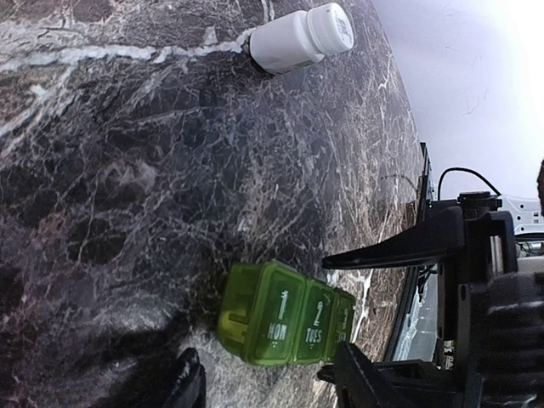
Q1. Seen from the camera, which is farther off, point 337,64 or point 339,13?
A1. point 337,64

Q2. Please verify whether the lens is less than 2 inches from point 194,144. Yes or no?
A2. no

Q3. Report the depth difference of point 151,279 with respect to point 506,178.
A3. -17.1 inches

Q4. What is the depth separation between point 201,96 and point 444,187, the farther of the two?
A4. 20.4 inches

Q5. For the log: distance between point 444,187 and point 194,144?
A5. 27.9 inches

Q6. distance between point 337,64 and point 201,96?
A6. 6.7 inches

